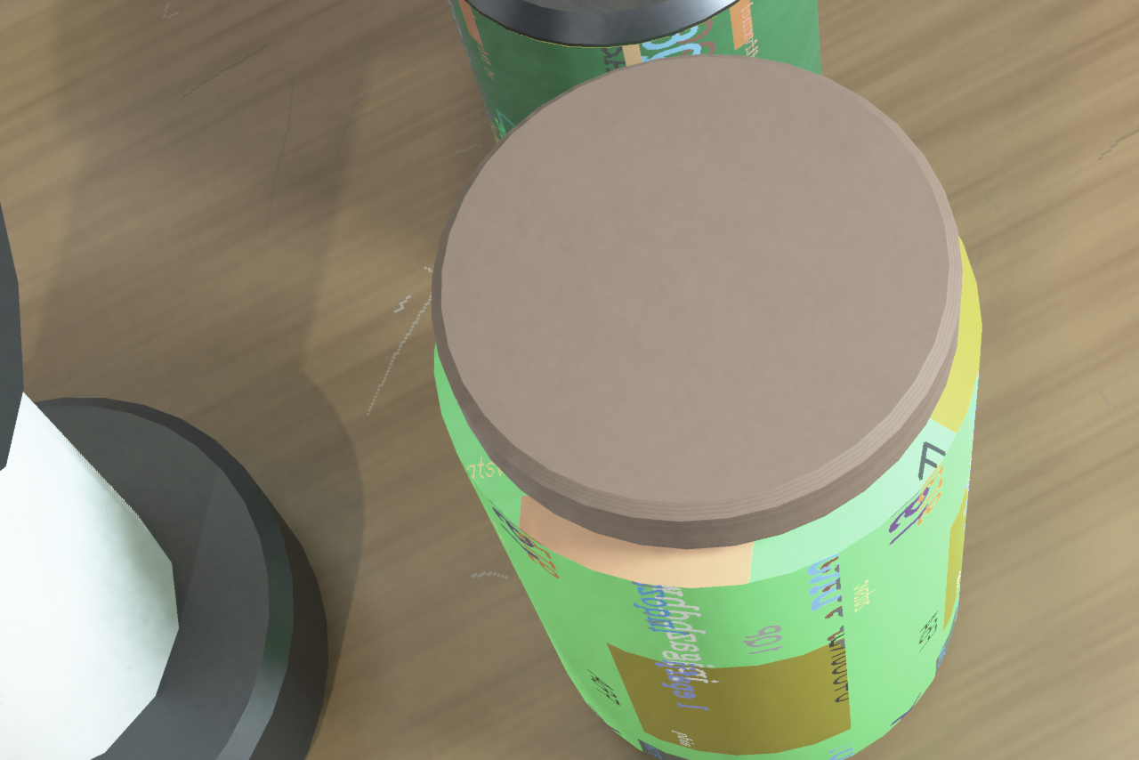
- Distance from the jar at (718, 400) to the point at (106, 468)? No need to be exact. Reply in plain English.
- Looks like 0.18 meters.
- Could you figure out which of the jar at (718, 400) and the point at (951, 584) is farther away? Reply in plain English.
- Probably the point at (951, 584).
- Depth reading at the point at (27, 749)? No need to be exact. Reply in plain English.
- I'd say 0.36 meters.
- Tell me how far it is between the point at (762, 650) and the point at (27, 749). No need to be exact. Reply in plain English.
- I'd say 0.15 meters.
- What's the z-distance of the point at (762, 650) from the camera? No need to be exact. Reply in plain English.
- Close to 0.31 meters.
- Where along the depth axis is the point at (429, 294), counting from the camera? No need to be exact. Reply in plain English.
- The camera is 0.46 meters from the point at (429, 294).
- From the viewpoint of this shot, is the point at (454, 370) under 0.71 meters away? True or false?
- true
